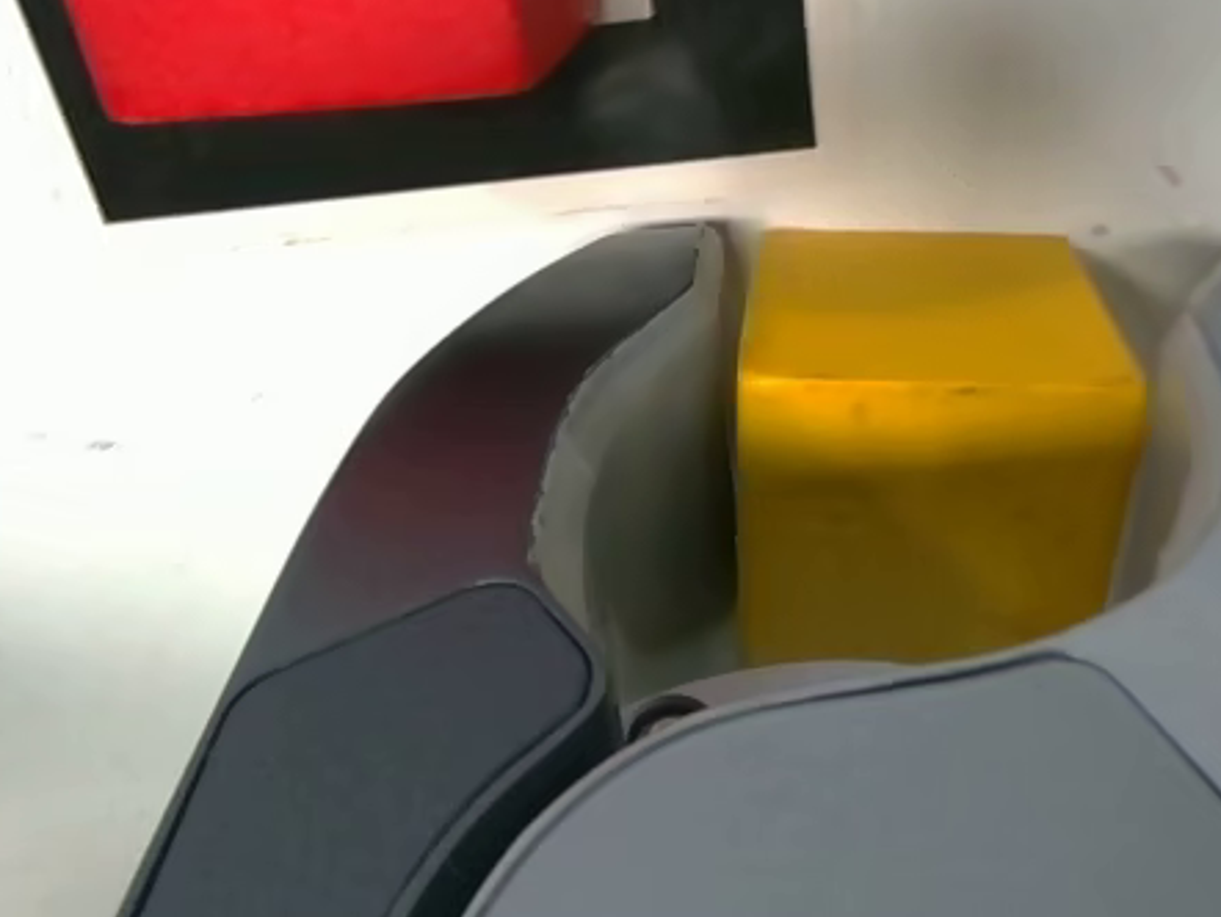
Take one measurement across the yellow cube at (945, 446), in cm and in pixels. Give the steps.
True size ≈ 3.9 cm
Edge pixels: (738, 446), (1142, 446)
Apparent size = 1142 − 738 = 404 px
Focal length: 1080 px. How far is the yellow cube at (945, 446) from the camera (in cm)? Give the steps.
Depth = focal length × true size ÷ apparent size = 1080 × 3.9 ÷ 404 = 10.4 cm
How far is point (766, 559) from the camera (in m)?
0.12
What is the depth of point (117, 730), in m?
0.19
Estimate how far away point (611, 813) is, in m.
0.06
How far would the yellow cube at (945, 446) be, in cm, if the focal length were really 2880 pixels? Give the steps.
Depth = focal length × true size ÷ apparent size = 2880 × 3.9 ÷ 404 = 27.8 cm
